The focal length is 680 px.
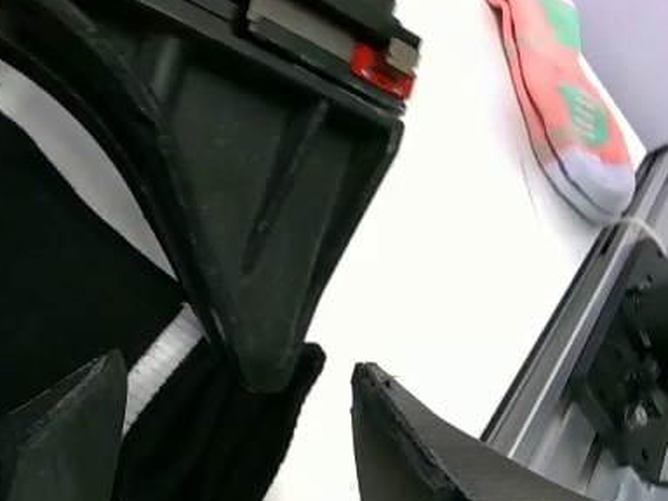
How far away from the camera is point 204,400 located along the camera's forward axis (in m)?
0.184

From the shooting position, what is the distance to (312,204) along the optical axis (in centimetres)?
18.0

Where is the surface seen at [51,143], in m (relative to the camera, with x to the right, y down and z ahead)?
(-0.094, -0.036, 0.219)

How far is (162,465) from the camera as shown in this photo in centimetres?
17.9

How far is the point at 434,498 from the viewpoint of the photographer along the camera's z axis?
0.258 feet

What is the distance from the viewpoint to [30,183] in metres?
0.203

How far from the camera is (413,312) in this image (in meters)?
0.309

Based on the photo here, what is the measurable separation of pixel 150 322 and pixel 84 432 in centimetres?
9.8

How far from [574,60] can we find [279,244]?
441mm

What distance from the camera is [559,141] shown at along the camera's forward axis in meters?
0.461

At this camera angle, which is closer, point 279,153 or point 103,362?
point 103,362

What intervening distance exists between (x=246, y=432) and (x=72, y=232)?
0.082m

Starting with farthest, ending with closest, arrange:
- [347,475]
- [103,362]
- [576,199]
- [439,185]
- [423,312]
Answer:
[576,199] > [439,185] > [423,312] > [347,475] > [103,362]

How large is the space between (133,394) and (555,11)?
483 millimetres

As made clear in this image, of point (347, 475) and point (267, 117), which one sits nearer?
point (267, 117)

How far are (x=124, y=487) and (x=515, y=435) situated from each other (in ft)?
0.658

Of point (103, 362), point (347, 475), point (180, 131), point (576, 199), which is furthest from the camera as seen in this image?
point (576, 199)

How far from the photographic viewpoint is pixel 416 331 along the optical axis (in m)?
0.304

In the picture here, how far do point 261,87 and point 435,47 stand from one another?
297 mm

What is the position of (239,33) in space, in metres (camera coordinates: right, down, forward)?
(-0.022, -0.049, 0.155)

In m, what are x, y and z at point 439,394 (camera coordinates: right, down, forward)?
(0.045, 0.062, 0.297)

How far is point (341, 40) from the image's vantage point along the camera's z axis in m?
0.168

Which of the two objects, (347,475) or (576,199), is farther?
(576,199)
